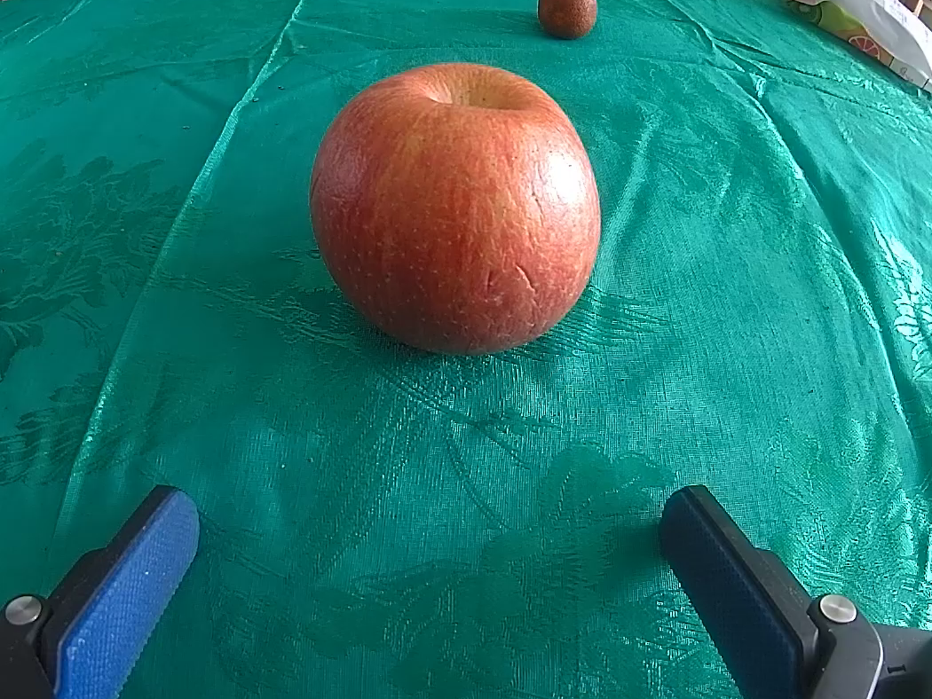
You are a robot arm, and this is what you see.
Q: Tell me which is smaller in real life, the small round brown fruit at (566, 7) or the red apple.
A: small round brown fruit
Q: Which direction in the image, down or up, should the small round brown fruit at (566, 7) be moved toward the red apple?
A: down
Q: Seen from the camera, does the small round brown fruit at (566, 7) have to move closer or farther to get over to the red apple?
A: closer
